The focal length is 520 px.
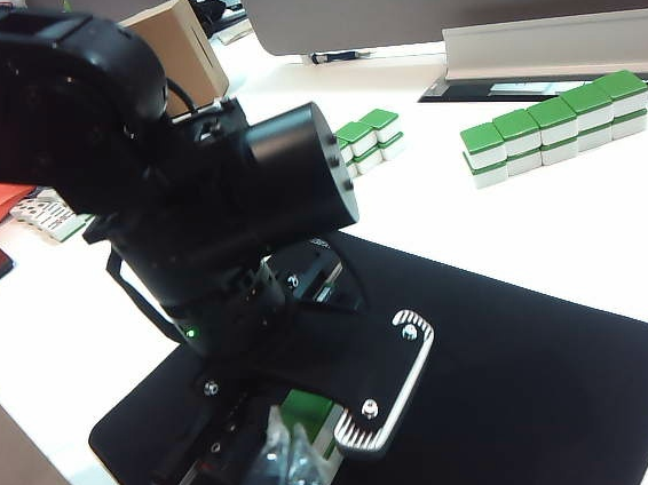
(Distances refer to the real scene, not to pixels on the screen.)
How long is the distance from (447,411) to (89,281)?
18.73 inches

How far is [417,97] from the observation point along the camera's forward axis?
69.6cm

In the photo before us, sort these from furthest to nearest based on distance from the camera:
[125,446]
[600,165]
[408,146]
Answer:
[408,146] > [600,165] > [125,446]

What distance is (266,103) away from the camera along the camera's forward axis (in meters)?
0.88

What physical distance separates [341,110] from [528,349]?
493 mm

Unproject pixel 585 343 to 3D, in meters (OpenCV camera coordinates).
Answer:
(0.171, 0.066, 0.338)

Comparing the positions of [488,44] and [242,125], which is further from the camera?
[488,44]

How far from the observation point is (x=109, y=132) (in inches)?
7.76

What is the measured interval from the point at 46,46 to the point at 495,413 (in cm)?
30.4

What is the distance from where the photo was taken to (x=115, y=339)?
536mm

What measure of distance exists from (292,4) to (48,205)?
1.658 ft

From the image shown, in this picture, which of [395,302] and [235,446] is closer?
[235,446]

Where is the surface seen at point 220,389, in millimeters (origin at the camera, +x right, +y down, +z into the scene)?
(-54, 76, 274)

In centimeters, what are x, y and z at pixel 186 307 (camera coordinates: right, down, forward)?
(-6.6, 3.1, 25.3)

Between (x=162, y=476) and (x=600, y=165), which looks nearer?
(x=162, y=476)

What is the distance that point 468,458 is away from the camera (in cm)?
31.2

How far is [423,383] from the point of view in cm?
36.1

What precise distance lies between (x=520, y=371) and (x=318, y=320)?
0.499 feet

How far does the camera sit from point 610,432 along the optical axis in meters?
0.29

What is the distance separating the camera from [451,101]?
654 mm

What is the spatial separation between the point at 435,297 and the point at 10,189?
79.6 cm

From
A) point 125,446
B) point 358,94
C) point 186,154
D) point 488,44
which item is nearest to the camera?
point 186,154

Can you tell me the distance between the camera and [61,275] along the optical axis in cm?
68.1
